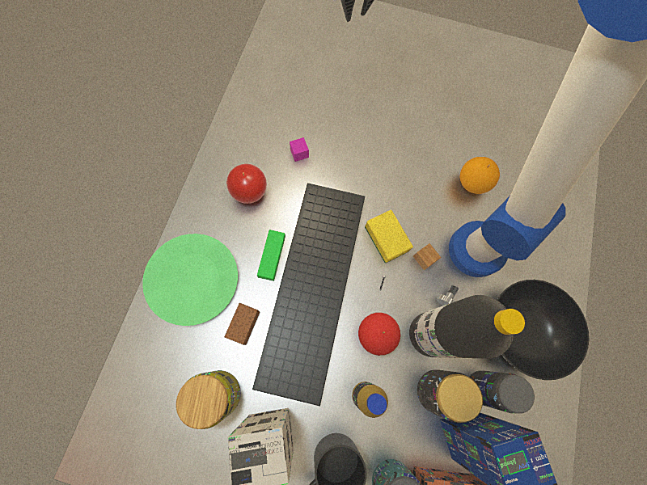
* **depth gap the spot at pixel (586, 367) vs the box seen at (262, 449):** 1129 mm.
* **the spot at pixel (154, 35) distance from viewpoint:** 2035 mm.
* **the jar seen at (208, 398) distance to camera:** 589 mm.
* **depth at the spot at pixel (330, 237):** 783 mm.
